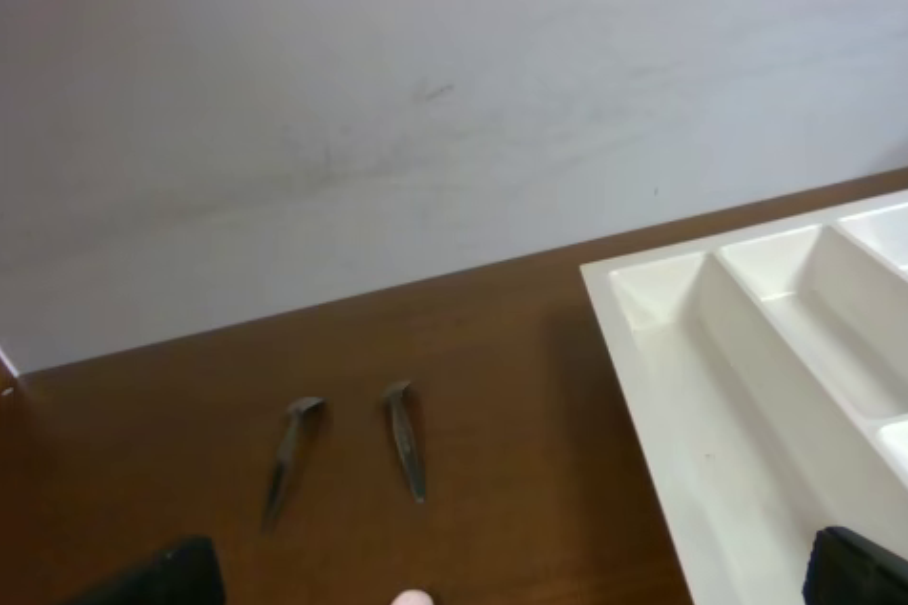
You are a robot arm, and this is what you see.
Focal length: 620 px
Query: hmm, the slim metal utensil at (399, 422)... left of my hand or right?
a) left b) right
Result: a
Query: Along the approach direction, how far must the gripper still advance to reach the slim metal utensil at (399, 422)?
a) 48 centimeters b) 28 centimeters
Result: b
